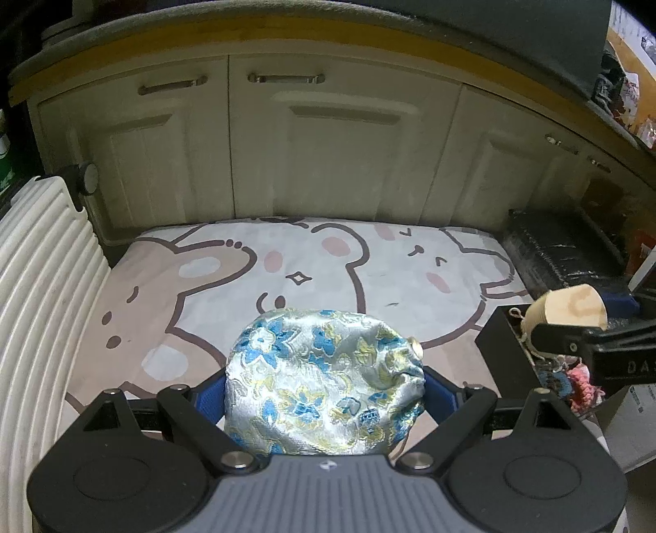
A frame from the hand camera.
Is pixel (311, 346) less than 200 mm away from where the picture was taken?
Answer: Yes.
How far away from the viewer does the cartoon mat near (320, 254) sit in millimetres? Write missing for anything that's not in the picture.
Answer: 473
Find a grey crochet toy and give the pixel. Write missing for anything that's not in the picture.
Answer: missing
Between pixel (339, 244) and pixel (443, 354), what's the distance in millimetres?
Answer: 241
